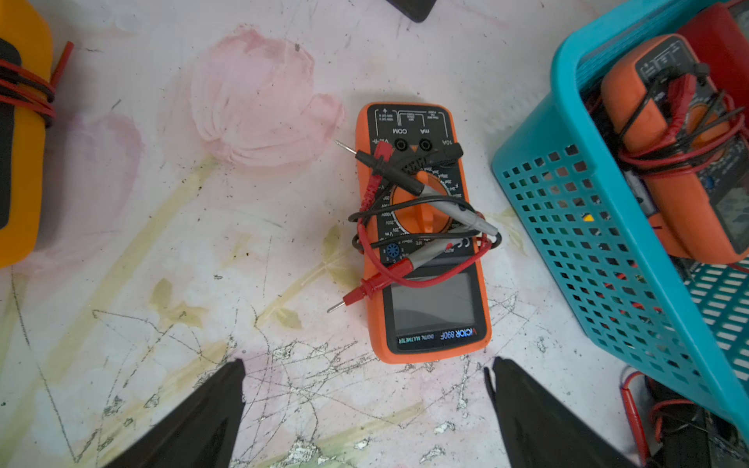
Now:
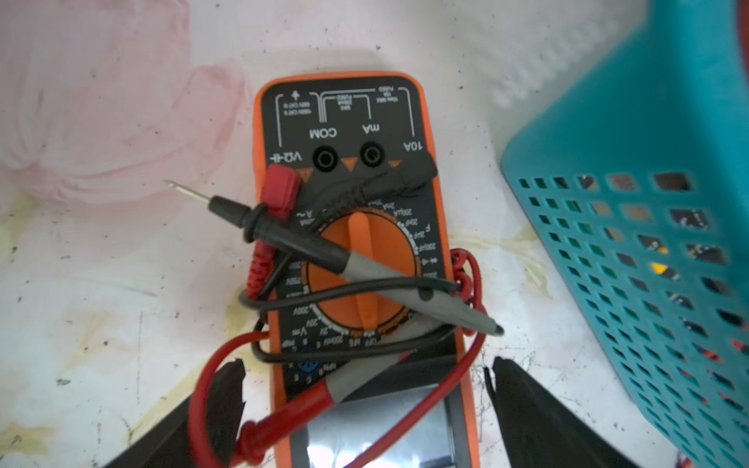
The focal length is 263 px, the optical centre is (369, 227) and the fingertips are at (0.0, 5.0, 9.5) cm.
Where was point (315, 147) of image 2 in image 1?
[395, 138]
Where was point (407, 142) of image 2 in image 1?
[444, 140]
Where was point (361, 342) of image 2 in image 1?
[422, 243]
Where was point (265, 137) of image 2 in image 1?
[369, 129]
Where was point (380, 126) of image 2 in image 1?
[430, 130]
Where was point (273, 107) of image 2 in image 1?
[373, 115]
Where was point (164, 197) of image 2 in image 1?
[291, 166]
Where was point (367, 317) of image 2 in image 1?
[427, 226]
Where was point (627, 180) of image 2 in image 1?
[555, 154]
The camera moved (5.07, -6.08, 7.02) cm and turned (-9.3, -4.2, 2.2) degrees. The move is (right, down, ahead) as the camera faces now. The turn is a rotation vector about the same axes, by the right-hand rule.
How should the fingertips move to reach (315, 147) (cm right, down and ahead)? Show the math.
In image 1: (395, 138)
Lens distortion: small
With the camera's turn undone = (395, 138) rotated by (9.3, 4.2, -2.2) degrees = (413, 85)
Parallax in x = 413 - 315 = 98 px
Pixels from centre = 413 - 369 = 44 px
Depth = (focal length * move right - pixels from centre * move ahead) / parallax = (263 * 5.07 - 44 * 7.02) / 98 = (1333.41 - 308.88) / 98 = 1024.53 / 98 = 10.5 cm
Right of the camera: about -2.1 cm
Down from the camera: about -3.0 cm
From the fingertips = (right, down, depth) - fingertips = (-2.1, -3.0, 10.5) - (0.0, 5.0, 9.5) = (-2.1, -8.0, 1.0) cm
Between the fingers? no
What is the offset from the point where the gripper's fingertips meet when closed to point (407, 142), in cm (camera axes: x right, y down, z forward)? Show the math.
In image 1: (444, 140)
Lens distortion: small
With the camera's turn undone = (444, 140) rotated by (9.3, 4.2, -2.2) degrees = (467, 83)
Parallax in x = 467 - 407 = 60 px
Pixels from centre = 467 - 369 = 98 px
Depth = (focal length * move right - pixels from centre * move ahead) / parallax = (263 * 5.07 - 98 * 7.02) / 60 = (1333.41 - 687.96) / 60 = 645.45 / 60 = 10.8 cm
Right of the camera: about 1.6 cm
Down from the camera: about -3.2 cm
From the fingertips = (right, down, depth) - fingertips = (1.6, -3.2, 10.8) - (0.0, 5.0, 9.5) = (1.6, -8.2, 1.3) cm
Between the fingers? no
